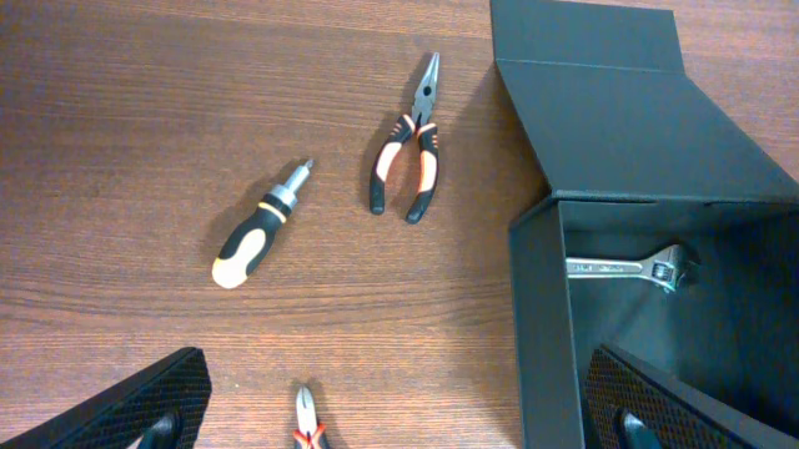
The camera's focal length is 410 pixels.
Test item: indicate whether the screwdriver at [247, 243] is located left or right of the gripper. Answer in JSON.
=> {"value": "left"}
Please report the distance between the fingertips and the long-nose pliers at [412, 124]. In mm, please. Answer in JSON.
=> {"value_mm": 279}
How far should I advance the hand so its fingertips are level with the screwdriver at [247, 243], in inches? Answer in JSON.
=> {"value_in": 7.3}
